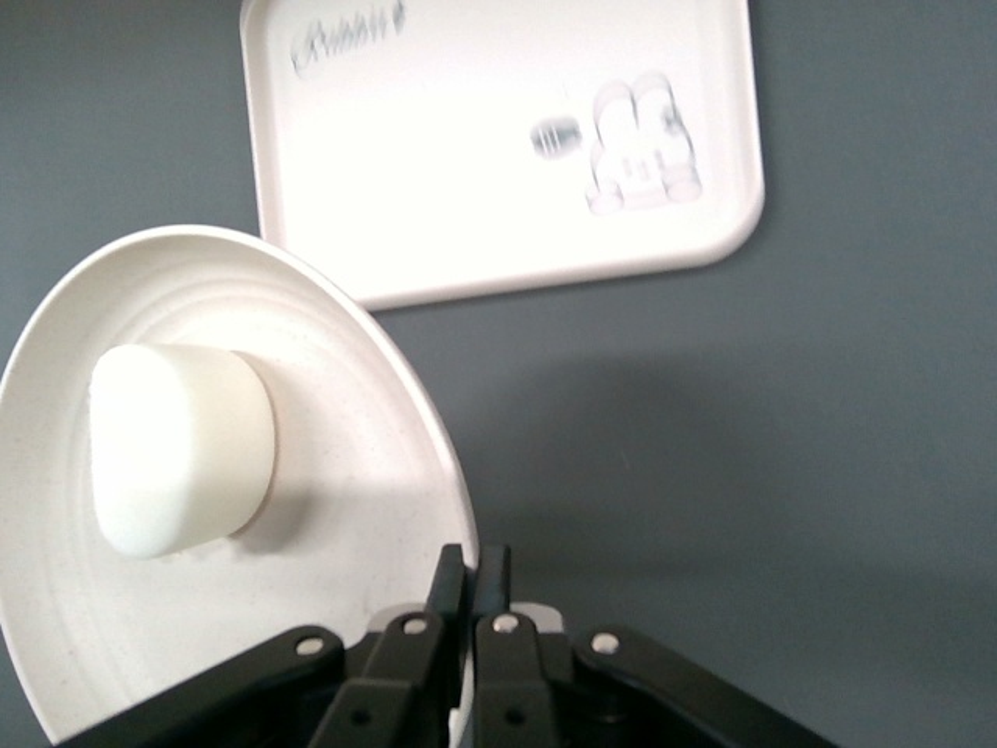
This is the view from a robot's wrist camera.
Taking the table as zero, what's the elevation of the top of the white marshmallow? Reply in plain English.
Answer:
The top of the white marshmallow is 215mm above the table.
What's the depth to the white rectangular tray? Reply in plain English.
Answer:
Measured from the camera, the white rectangular tray is 357mm away.
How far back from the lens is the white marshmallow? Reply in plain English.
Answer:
From the lens, the white marshmallow is about 160mm away.
